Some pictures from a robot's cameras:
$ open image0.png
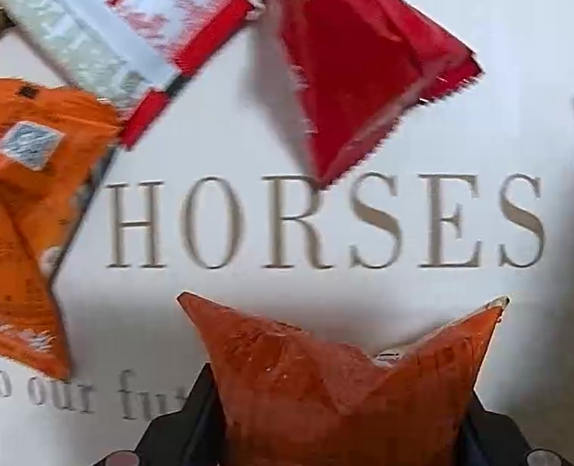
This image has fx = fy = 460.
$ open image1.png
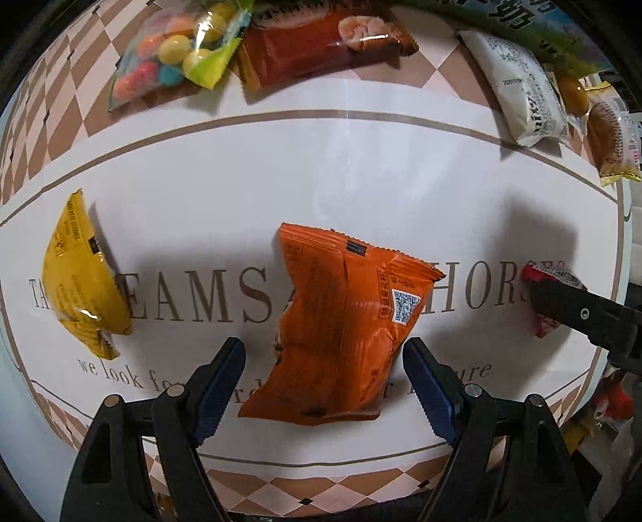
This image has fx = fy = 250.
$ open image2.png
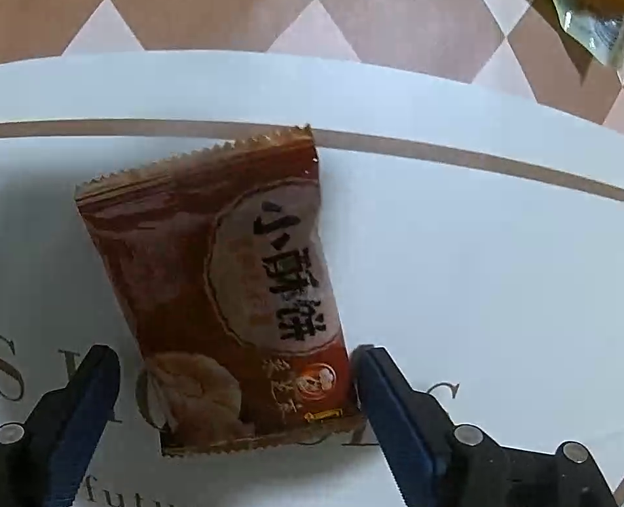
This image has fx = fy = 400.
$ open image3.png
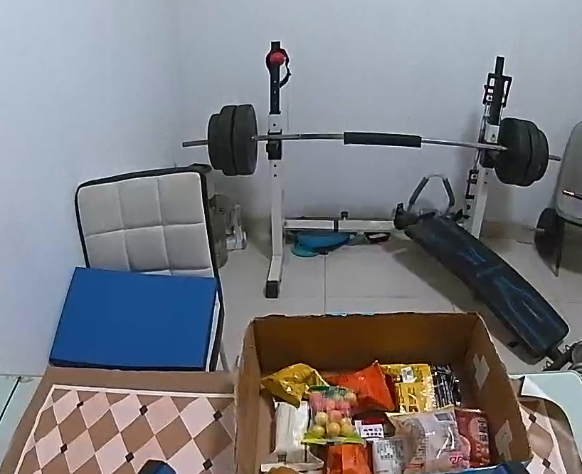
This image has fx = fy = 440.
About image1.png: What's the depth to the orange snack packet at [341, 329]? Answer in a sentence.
Its depth is about 9.3 centimeters.

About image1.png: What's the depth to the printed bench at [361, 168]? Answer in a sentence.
I'd say 10.2 centimeters.

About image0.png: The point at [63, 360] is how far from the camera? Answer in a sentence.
I'd estimate 15.9 centimeters.

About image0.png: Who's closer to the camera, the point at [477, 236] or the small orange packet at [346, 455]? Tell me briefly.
Should be the small orange packet at [346, 455].

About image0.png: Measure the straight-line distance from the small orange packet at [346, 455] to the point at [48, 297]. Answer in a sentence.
It's about 12.9 centimeters.

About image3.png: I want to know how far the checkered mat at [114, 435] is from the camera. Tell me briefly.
Approximately 56.9 centimeters.

